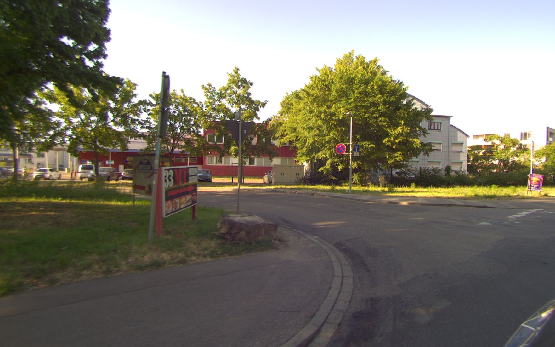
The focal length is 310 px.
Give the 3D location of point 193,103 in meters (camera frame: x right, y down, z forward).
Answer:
(-7.44, -5.97, 27.71)

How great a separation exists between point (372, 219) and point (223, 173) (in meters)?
36.8

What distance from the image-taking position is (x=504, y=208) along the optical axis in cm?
1227

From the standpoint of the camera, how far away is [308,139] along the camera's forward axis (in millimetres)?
25598

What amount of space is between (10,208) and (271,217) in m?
7.06

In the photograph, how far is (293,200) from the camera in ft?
49.6

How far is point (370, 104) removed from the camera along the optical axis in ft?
81.4

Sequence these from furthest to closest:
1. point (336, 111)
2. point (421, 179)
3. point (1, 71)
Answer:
point (421, 179) > point (336, 111) > point (1, 71)

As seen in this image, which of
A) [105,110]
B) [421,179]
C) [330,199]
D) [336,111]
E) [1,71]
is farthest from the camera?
[421,179]

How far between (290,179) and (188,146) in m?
9.92

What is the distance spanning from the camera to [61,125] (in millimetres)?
26628

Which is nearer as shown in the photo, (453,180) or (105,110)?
(105,110)

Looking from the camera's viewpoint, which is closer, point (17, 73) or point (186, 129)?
point (17, 73)

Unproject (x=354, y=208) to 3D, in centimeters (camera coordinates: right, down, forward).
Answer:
(304, 131, 1228)

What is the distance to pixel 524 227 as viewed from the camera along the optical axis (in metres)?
8.30

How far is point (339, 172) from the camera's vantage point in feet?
92.7

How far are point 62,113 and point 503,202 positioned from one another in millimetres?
30479

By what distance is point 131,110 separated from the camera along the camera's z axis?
28.2 metres

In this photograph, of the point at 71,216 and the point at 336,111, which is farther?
the point at 336,111

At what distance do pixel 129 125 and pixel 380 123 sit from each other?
72.2 feet

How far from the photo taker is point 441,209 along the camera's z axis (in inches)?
472

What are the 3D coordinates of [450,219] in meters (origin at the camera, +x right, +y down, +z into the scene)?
(5.28, 1.35, 9.53)

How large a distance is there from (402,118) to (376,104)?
10.2 ft
